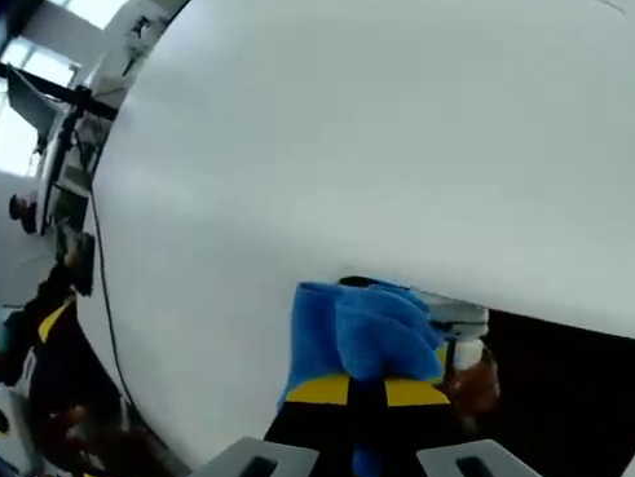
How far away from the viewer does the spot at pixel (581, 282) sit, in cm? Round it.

approximately 9 centimeters

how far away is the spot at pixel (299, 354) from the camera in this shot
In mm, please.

approximately 116 millimeters

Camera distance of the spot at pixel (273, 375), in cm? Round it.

approximately 16 centimeters

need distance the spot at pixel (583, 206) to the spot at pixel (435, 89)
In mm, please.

approximately 111 millimeters

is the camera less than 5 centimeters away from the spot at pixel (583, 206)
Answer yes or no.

no

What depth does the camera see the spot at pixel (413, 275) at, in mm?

approximately 129 millimeters

